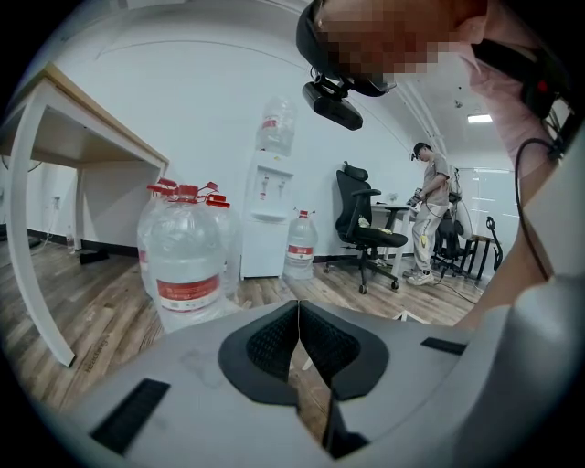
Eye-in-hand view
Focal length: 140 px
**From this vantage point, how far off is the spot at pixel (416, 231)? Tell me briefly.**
I'd say 1.17 m.

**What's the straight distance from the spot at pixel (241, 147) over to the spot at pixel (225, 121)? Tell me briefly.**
Close to 0.26 m.

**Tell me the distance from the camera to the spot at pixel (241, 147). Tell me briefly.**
I'd say 0.91 m.

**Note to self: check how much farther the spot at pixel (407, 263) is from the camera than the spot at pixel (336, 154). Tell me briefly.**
Estimated 0.61 m.

